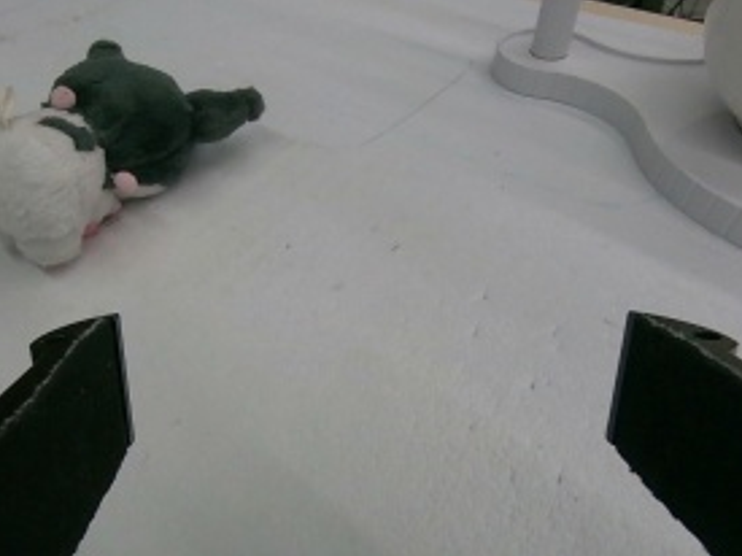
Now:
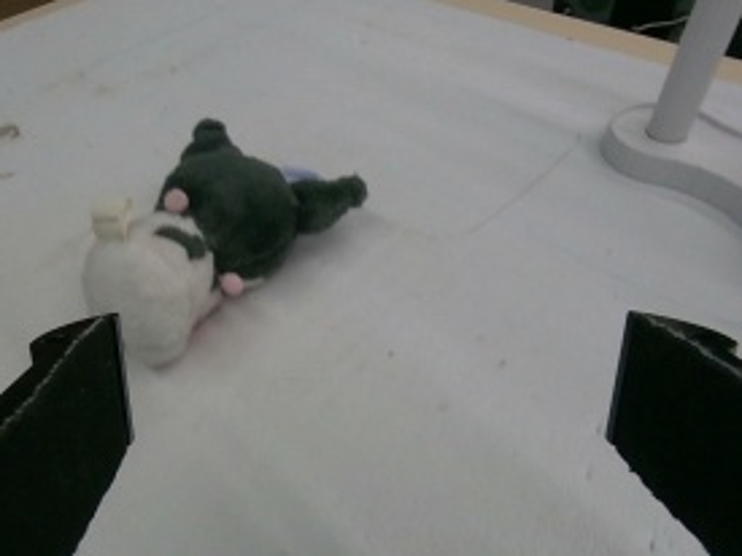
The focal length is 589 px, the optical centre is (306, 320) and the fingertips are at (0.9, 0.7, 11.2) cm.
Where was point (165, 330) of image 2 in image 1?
[53, 220]
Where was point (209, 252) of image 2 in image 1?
[99, 147]
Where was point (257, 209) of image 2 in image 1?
[148, 105]
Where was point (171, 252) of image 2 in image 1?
[56, 140]
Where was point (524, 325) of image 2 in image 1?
[417, 215]
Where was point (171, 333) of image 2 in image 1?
[59, 223]
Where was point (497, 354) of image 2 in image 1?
[391, 240]
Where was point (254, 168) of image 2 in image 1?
[145, 72]
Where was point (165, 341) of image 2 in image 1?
[55, 233]
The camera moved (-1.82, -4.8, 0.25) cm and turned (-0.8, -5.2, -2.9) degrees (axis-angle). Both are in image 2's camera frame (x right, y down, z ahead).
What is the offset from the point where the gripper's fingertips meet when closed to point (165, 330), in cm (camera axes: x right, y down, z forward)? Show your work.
Match in image 1: (53, 220)
Lens distortion: small
Corrected for the turn = (53, 220) rotated by (0.8, 5.2, 2.9) degrees = (119, 204)
Shift in y = 204 - 330 = -126 px
Pixels from centre = 204 - 320 = -116 px
Depth = (focal length · move down - pixels from centre · move ahead) / shift = (589 · (-4.8) - (-116) · 0.25) / (-126) = (-2827.2 - (-29)) / (-126) = -2798.2 / (-126) = 22.2 cm
Right of the camera = (x - centre x) · depth / focal length = (165 - 306) · 22.2 / 589 = -5.3 cm
Down from the camera = (y - centre y) · depth / focal length = (330 - 320) · 22.2 / 589 = 0.4 cm
From the fingertips = (right, down, depth) - fingertips = (-5.3, 0.4, 22.2) - (0.9, 0.7, 11.2) = (-6.2, -0.3, 11.0) cm
Would the fingertips close on that exact spot? no
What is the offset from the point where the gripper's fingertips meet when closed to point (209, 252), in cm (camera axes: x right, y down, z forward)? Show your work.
Match in image 1: (99, 147)
Lens distortion: small
Corrected for the turn = (99, 147) rotated by (0.8, 5.2, 2.9) degrees = (166, 134)
Shift in y = 134 - 252 = -118 px
Pixels from centre = 134 - 320 = -186 px
Depth = (focal length · move down - pixels from centre · move ahead) / shift = (589 · (-4.8) - (-186) · 0.25) / (-118) = (-2827.2 - (-46.5)) / (-118) = -2780.7 / (-118) = 23.6 cm
Right of the camera = (x - centre x) · depth / focal length = (209 - 306) · 23.6 / 589 = -3.9 cm
Down from the camera = (y - centre y) · depth / focal length = (252 - 320) · 23.6 / 589 = -2.7 cm
From the fingertips = (right, down, depth) - fingertips = (-3.9, -2.7, 23.6) - (0.9, 0.7, 11.2) = (-4.8, -3.4, 12.4) cm
Would the fingertips close on that exact spot? no
